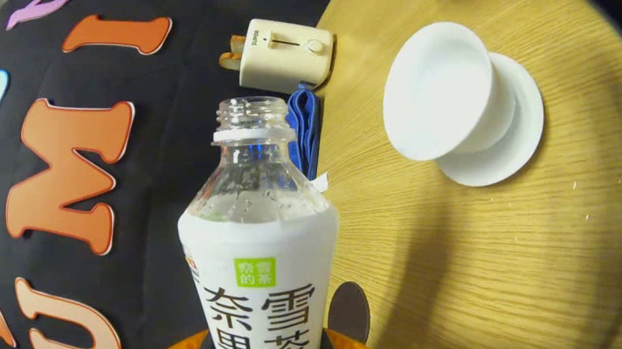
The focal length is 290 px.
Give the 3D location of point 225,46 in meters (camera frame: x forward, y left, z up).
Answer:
(0.611, 0.193, 0.373)

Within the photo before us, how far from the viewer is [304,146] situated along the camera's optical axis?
1.577 feet

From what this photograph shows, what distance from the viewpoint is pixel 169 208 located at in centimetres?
51.4

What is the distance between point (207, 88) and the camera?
0.574 meters

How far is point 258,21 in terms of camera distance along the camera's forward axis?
415 millimetres

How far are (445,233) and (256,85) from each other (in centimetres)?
49.2

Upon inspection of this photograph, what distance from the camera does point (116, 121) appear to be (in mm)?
489

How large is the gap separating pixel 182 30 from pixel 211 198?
0.715 meters

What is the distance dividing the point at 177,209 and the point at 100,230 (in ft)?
0.593

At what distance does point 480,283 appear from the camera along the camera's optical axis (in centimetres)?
13.1

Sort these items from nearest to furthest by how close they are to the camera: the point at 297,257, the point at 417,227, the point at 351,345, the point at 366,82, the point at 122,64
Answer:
the point at 297,257 < the point at 351,345 < the point at 417,227 < the point at 366,82 < the point at 122,64

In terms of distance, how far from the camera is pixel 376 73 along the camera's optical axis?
0.313 meters

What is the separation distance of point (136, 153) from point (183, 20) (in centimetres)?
42.9

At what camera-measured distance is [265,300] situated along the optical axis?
8.0cm

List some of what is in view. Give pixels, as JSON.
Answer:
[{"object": "teacup", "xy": [445, 89]}]

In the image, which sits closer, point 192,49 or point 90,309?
point 90,309

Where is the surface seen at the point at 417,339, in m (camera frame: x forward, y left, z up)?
(0.156, -0.082, -0.127)

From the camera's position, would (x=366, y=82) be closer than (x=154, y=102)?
Yes
